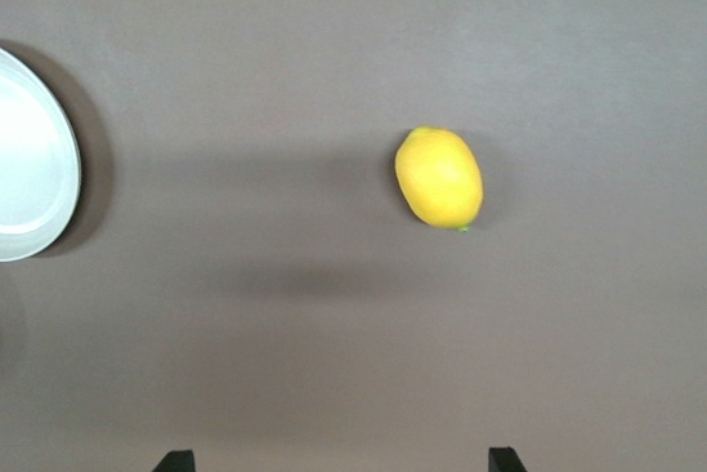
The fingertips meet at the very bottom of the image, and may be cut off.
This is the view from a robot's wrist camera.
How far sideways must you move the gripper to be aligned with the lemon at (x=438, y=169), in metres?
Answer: 0.057 m right.
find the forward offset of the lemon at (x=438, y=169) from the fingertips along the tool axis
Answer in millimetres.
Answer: 208 mm.
